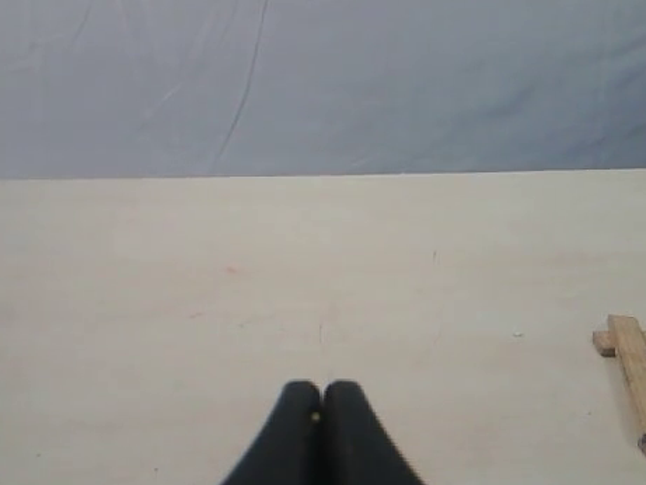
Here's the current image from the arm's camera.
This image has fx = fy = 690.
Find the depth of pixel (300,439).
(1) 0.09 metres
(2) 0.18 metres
(1)
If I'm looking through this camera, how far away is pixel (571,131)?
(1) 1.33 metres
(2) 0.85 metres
(2)
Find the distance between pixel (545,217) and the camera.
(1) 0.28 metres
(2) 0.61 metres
(2)
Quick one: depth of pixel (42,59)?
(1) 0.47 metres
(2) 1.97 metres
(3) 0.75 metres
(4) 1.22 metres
(3)
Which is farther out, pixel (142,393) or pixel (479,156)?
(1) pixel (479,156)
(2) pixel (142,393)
(1)
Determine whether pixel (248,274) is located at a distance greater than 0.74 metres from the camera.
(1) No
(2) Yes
(1)
